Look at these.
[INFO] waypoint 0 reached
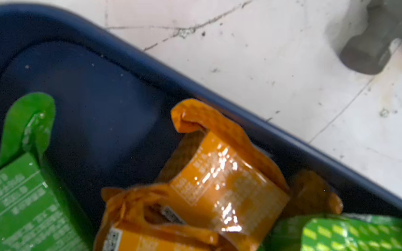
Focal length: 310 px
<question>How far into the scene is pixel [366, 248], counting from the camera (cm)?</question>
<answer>10.6</answer>
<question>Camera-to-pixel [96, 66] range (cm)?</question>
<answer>11.3</answer>
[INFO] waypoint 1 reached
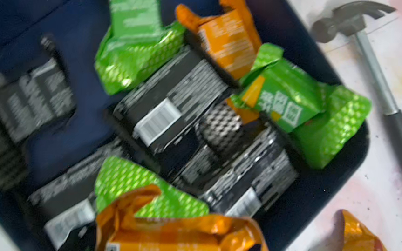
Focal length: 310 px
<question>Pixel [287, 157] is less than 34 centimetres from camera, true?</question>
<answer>Yes.</answer>
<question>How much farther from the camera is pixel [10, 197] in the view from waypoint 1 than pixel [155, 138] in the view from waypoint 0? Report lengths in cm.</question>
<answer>4.0</answer>
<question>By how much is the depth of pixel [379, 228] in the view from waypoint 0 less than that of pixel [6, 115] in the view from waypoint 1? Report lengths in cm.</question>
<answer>5.7</answer>
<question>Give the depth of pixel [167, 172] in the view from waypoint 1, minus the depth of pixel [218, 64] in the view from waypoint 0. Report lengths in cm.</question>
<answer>6.5</answer>
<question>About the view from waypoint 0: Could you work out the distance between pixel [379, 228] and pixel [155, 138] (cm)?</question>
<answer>7.9</answer>
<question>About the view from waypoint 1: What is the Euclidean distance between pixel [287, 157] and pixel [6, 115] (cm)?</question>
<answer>17.2</answer>
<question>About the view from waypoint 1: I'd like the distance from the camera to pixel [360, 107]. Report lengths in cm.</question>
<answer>18.7</answer>
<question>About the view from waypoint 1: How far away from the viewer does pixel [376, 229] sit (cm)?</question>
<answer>26.8</answer>
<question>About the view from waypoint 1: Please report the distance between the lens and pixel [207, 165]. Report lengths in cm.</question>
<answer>20.2</answer>
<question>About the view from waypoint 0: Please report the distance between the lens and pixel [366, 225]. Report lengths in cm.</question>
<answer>10.7</answer>
